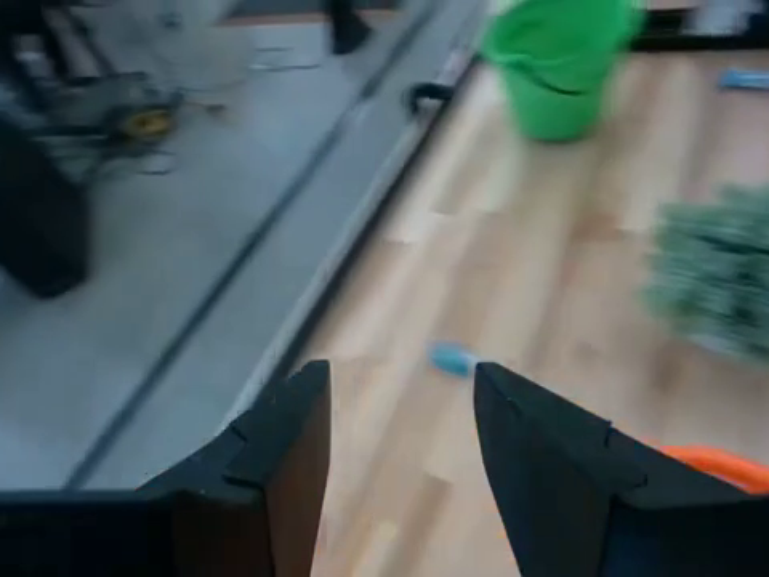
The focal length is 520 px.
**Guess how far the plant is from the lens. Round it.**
0.36 m

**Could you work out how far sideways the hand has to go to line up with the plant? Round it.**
0.26 m to the right

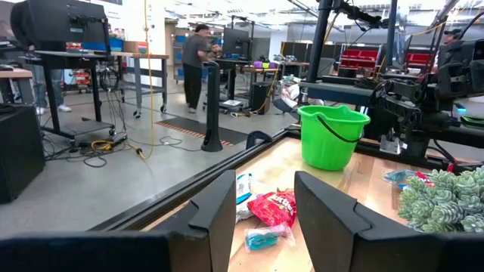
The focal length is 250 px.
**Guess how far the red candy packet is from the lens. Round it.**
0.38 m

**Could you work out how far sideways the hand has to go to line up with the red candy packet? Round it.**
0.03 m to the right

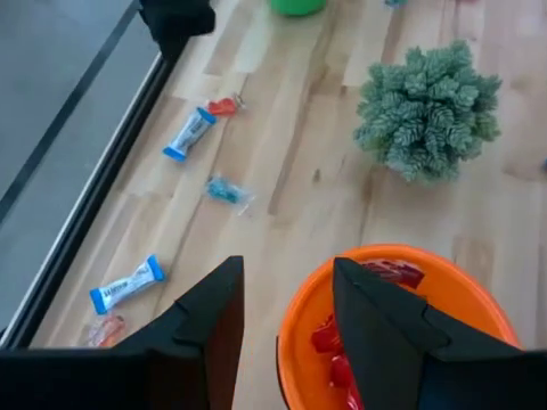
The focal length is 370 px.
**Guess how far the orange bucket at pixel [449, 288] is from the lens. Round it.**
0.29 m

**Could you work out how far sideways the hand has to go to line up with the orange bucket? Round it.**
0.14 m to the right

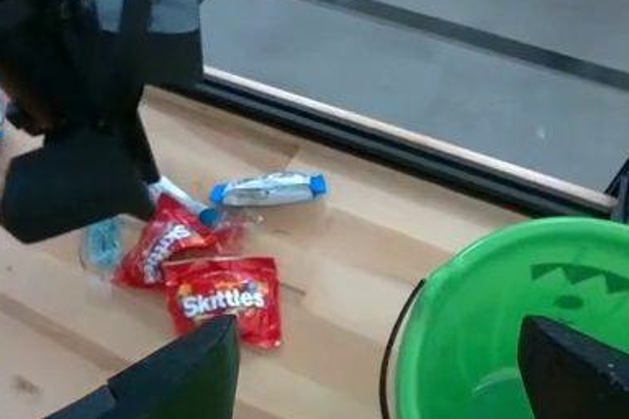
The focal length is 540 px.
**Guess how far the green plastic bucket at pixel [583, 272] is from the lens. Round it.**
0.28 m

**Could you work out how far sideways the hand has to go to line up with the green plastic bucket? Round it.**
0.12 m to the right

